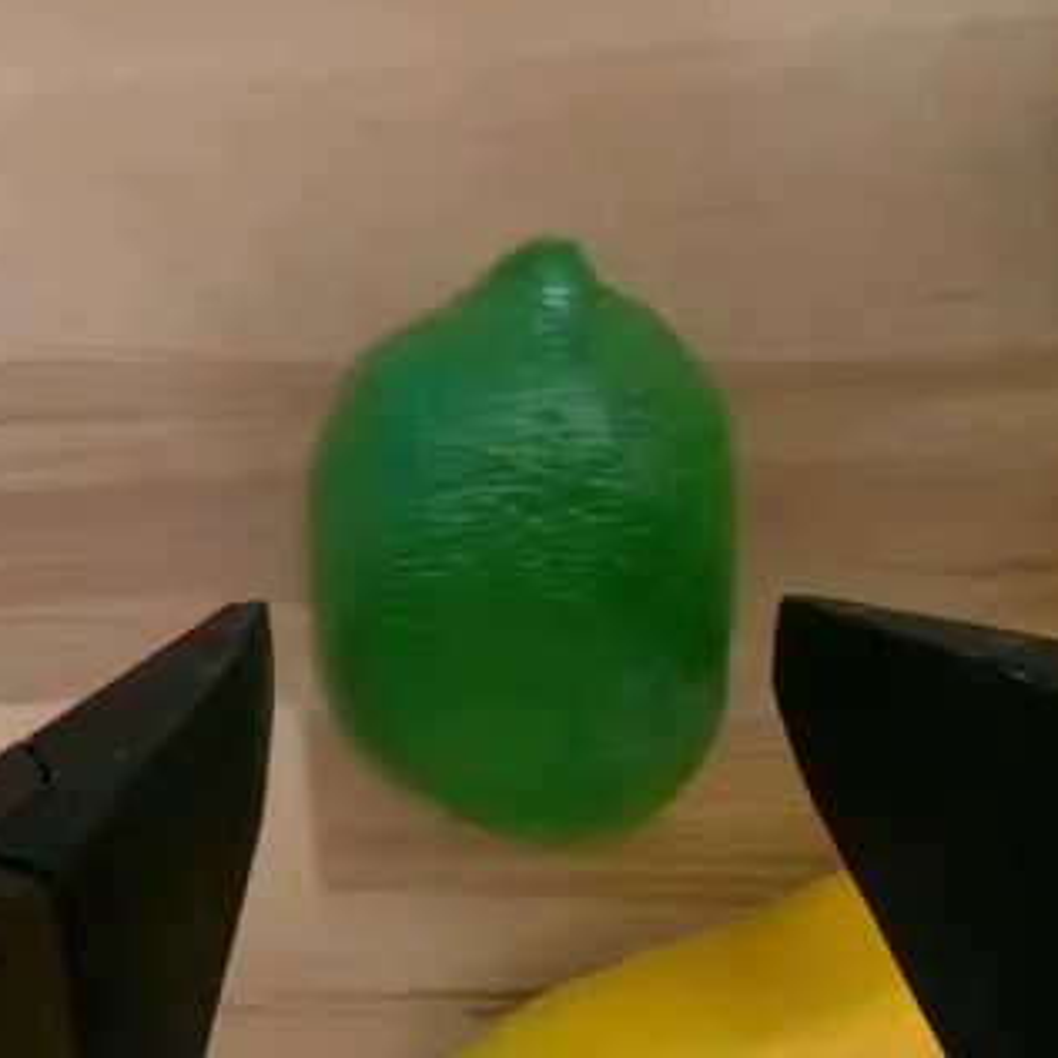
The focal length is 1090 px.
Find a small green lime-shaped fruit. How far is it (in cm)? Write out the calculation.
Pixel: (527, 584)
Endpoints: (522, 246), (522, 838)
Size in pixels = 838 - 246 = 592 px
True size ~ 6.7 cm
Distance from the camera = focal length * true size / size in pixels = 1090 * 6.7 / 592 = 12.3 cm
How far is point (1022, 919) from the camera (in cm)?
7.0
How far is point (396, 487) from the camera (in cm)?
11.6
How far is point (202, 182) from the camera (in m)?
0.14
